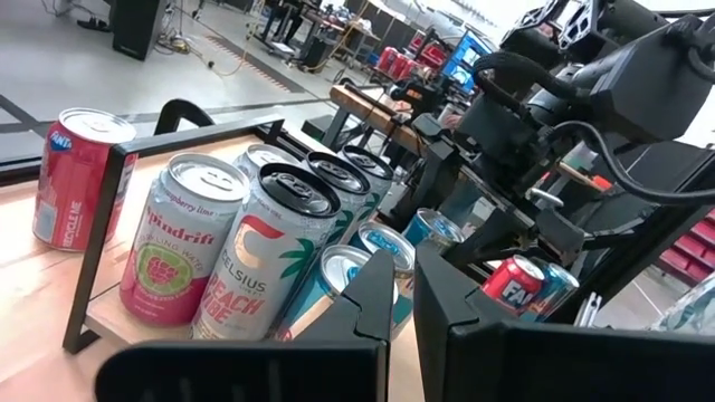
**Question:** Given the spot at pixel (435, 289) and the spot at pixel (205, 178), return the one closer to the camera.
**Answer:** spot at pixel (435, 289)

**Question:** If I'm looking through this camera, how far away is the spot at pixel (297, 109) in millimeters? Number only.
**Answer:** 4168

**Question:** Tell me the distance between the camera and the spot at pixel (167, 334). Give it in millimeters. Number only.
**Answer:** 267

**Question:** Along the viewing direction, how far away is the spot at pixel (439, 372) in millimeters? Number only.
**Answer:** 71

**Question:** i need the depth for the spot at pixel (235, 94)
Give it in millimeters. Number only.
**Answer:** 3619

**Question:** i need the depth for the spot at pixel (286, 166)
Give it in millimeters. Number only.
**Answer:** 237

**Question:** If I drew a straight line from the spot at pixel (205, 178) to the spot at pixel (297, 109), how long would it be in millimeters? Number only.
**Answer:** 4112

